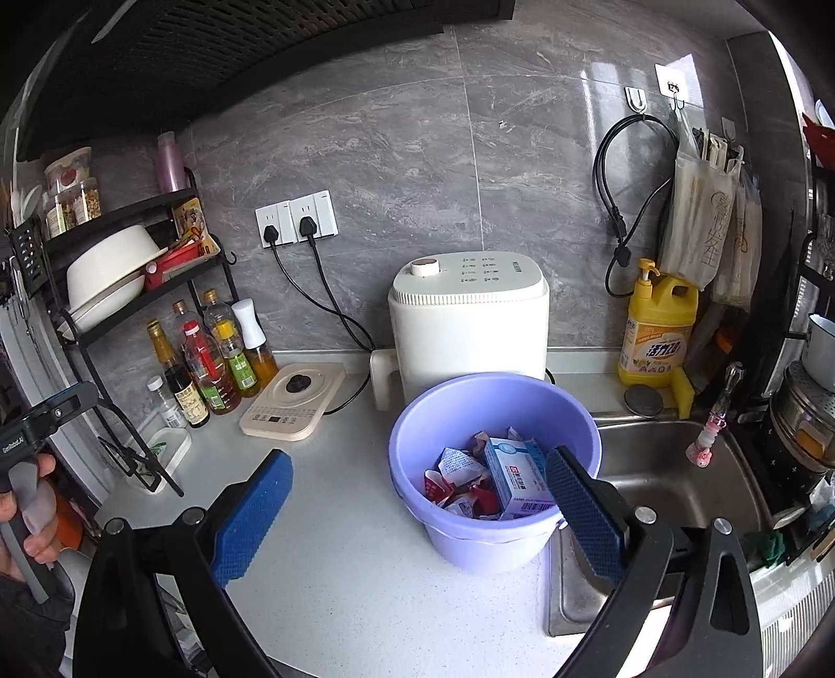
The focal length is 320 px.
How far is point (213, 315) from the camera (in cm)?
61.6
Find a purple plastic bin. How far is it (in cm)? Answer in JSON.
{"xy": [491, 401], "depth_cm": 36.7}
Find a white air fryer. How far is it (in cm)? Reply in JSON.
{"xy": [465, 312], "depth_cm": 33.9}
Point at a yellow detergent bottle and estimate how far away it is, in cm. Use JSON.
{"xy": [662, 309], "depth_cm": 42.4}
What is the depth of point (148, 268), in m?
0.403
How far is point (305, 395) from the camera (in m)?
0.610
